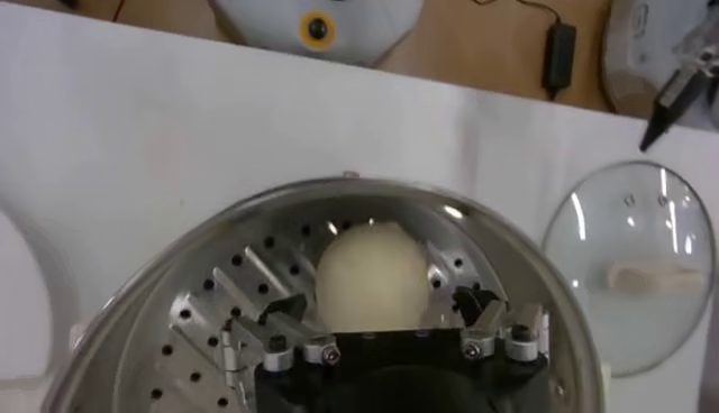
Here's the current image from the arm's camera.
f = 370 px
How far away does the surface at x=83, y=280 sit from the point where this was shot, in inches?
13.7 inches
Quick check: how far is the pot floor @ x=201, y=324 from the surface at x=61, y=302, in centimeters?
21.0 centimeters
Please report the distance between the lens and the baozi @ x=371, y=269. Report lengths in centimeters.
21.2 centimeters
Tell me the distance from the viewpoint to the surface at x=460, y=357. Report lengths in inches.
5.9 inches
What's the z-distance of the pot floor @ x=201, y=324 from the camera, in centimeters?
23.1 centimeters
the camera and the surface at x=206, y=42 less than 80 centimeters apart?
yep
